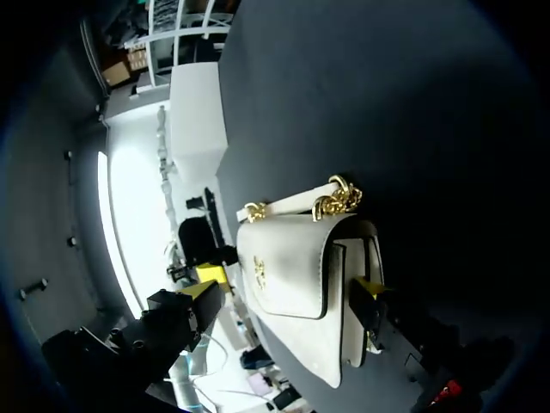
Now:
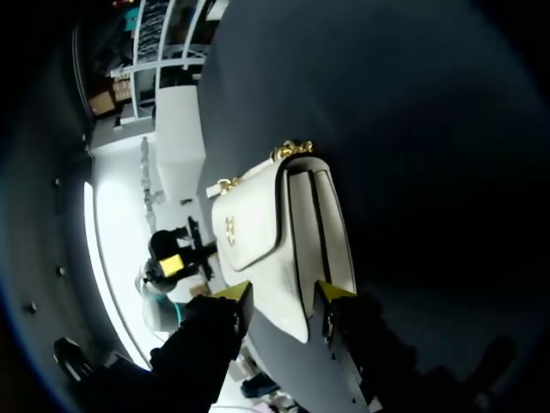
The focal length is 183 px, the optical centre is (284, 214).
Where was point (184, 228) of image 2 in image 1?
[200, 198]
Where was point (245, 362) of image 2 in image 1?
[247, 333]
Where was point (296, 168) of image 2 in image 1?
moved
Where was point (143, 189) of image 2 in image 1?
[160, 159]
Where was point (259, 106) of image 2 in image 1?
[308, 130]
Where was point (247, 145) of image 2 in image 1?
[284, 169]
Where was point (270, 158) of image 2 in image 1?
[316, 208]
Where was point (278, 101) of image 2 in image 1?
[341, 141]
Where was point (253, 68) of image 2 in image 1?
[299, 67]
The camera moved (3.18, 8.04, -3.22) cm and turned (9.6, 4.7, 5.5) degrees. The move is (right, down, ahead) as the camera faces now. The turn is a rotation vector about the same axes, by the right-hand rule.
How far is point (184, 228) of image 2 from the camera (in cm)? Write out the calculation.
Same point in image 1: (200, 198)
Lens distortion: too large to triangulate
Estimated depth ≈ 185.5 cm
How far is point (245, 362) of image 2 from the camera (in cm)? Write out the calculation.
Same point in image 1: (247, 333)
Lens distortion: too large to triangulate
Estimated depth ≈ 215.6 cm
